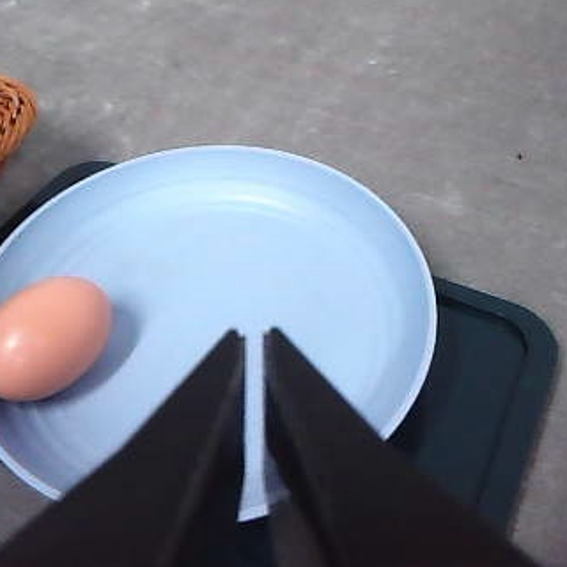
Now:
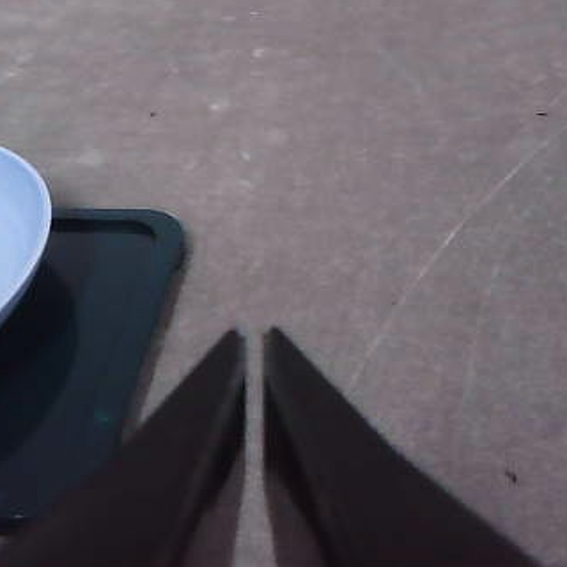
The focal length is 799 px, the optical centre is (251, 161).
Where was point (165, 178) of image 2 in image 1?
[533, 255]
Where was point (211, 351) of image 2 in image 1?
on the gripper
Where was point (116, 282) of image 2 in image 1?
[481, 390]
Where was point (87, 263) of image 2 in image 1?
[452, 354]
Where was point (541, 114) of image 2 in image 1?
out of view
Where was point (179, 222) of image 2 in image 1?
[548, 323]
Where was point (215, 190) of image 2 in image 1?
out of view
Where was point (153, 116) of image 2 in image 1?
[521, 160]
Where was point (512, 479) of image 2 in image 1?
out of view
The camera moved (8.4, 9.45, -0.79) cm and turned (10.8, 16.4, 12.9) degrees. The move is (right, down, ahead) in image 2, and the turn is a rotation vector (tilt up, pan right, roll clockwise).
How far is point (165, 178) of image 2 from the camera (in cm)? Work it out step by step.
Match in image 1: (533, 255)
Lens distortion: small
Corrected for the turn = (533, 255) rotated by (-10.8, -16.4, -12.9) degrees = (330, 363)
Parallax in y = 363 - 178 = 185 px
Pixels from centre = 363 - 161 = 202 px
Depth = (focal length × move down - pixels from centre × move ahead) / parallax = (799 × 9.45 - 202 × (-0.79)) / 185 = (7550.55 - (-159.58)) / 185 = 7710.13 / 185 = 41.7 cm
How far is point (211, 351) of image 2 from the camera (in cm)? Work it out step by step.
Match in image 1: it moves with the camera, so can't triangulate
Depth by eye ≈ 11.5 cm
